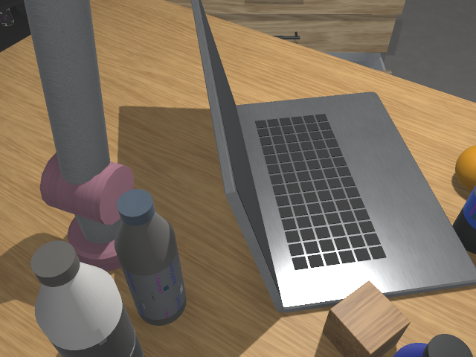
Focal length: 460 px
Input: please estimate depth for the laptop at pixel (328, 195)
Output: 0.608m
Input: How far apart are the cube at pixel (364, 323) and the point at (84, 353) in real space, point to point?
Output: 0.257m
Input: Would the cube at pixel (364, 323) be farther from the viewpoint than the bottle at pixel (80, 306)? (yes/no)
Output: yes
Input: What's the as-the-crow-flies distance from the bottle at pixel (80, 306) to the laptop at pixel (328, 195)?
Output: 0.365m
Input: From the camera, how far is the point at (84, 353)?
Output: 0.367m
Input: What distance separates the point at (73, 30) from the camera?
Output: 0.369m
